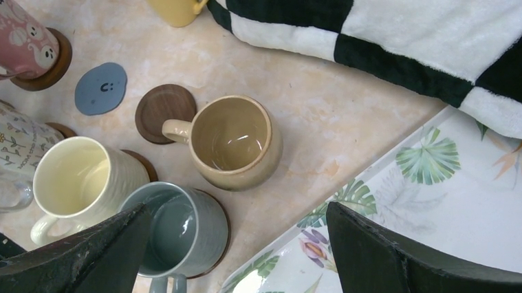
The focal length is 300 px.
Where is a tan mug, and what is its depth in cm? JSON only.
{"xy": [232, 137], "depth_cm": 36.9}
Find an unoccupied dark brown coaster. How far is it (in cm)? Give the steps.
Location: (167, 103)
Edge pixels: (143, 136), (184, 88)
Span in pixels = √((184 − 143)² + (136 − 88)²) = 63 px
True span ≈ 8.8 cm
Depth = focal length × true span ÷ span in pixels = 300 × 8.8 ÷ 63 = 41.9 cm
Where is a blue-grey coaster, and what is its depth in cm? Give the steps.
Location: (100, 89)
Edge pixels: (75, 100), (126, 78)
Span in pixels = √((126 − 75)² + (100 − 78)²) = 56 px
True span ≈ 8.6 cm
Depth = focal length × true span ÷ span in pixels = 300 × 8.6 ÷ 56 = 46.1 cm
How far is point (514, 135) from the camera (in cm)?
29.1
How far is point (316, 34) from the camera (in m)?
0.346
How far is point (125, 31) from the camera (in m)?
0.467
